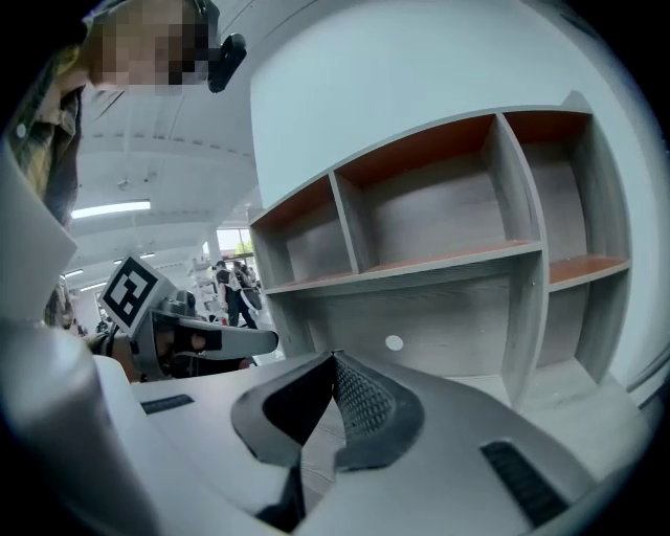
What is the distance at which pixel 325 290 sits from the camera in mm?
490

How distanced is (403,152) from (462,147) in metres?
0.13

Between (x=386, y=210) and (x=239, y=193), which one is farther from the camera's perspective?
(x=239, y=193)

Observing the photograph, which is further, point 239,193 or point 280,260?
point 239,193

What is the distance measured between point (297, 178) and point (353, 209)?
0.994 feet

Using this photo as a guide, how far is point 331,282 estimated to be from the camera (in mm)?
322

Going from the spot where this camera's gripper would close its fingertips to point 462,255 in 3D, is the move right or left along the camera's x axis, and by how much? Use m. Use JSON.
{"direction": "right", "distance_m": 0.194}

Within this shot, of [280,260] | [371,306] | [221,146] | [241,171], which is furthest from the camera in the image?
[241,171]

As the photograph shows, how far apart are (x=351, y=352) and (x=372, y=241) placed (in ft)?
1.22

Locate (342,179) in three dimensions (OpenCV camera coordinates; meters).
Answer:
(0.015, -0.192, 0.299)

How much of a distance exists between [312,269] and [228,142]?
2.39 meters

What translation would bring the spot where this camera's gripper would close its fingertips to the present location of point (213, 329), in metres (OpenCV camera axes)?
(-0.108, 0.001, 0.015)

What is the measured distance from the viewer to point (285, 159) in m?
0.50

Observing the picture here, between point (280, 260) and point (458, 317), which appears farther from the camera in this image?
point (280, 260)

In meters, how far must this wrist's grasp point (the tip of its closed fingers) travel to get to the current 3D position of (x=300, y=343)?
0.52

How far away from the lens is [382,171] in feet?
0.99

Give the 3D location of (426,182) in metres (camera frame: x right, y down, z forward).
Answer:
(0.209, -0.206, 0.305)

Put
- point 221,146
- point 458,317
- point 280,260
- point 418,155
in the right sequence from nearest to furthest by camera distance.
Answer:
point 418,155
point 458,317
point 280,260
point 221,146

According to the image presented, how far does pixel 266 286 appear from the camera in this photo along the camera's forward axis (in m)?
0.49

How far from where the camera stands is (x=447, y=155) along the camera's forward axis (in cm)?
24.8

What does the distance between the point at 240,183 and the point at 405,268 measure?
316.9cm

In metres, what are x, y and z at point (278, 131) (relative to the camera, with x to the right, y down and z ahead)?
(-0.231, -0.574, 0.496)

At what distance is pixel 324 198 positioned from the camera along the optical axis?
388 millimetres

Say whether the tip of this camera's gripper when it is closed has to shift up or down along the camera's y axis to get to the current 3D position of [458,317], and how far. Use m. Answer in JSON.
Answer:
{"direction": "down", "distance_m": 0.057}

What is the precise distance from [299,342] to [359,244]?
44.4 cm

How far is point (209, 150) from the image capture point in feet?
4.76

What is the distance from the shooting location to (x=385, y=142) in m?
0.22
